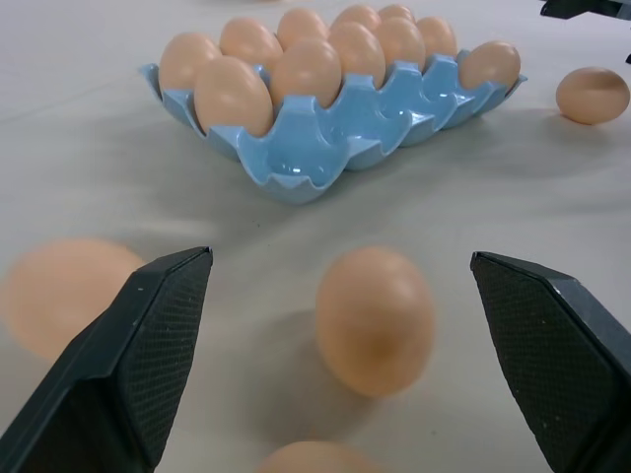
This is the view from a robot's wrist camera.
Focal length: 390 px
* **the spot at (379, 320) ↔ the spot at (262, 214) distance (metres):** 0.10
* **camera-to-loose eggs located at (374, 318) distance (metres):** 0.11
* **measured depth of the spot at (351, 221) (metres):** 0.19
* **the spot at (216, 137) vs the spot at (379, 320) depth delta (metres):** 0.08
* **distant one of the spot at (317, 225), the spot at (249, 436):** spot at (317, 225)
* **viewer distance to the spot at (262, 214) (metres):** 0.19
